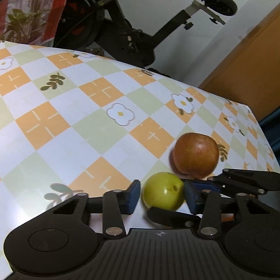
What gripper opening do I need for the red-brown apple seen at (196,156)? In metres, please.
0.060 metres
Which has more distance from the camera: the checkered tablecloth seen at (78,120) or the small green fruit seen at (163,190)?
the checkered tablecloth
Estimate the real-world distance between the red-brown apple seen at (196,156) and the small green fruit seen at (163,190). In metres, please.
0.064 metres
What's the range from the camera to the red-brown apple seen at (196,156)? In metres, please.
0.189 metres
